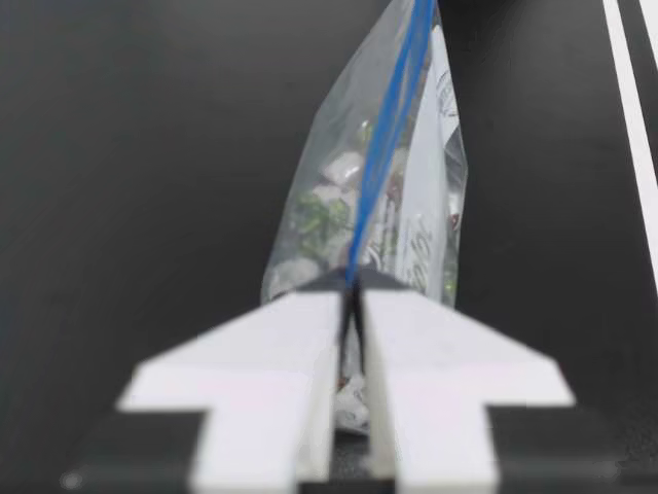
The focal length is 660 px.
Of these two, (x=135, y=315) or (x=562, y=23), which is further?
(x=562, y=23)

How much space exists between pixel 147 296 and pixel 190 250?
0.032m

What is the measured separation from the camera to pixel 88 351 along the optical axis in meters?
0.285

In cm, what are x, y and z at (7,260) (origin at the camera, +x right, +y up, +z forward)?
(-16.3, -0.8, 31.2)

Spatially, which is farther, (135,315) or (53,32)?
(53,32)

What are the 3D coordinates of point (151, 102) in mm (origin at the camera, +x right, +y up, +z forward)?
(-117, 83, 387)

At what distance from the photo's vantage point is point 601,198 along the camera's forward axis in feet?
1.201

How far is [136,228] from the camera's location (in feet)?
1.077

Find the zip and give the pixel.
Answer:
(386, 144)

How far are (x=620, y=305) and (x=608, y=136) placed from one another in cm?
12.5

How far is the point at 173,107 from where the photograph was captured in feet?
1.265

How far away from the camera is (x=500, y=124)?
1.299 feet

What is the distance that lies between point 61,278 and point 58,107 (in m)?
0.124

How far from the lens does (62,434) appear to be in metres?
0.262

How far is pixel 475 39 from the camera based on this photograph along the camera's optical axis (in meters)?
0.448

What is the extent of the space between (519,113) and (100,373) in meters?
0.280

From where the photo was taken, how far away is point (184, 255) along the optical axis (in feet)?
1.050
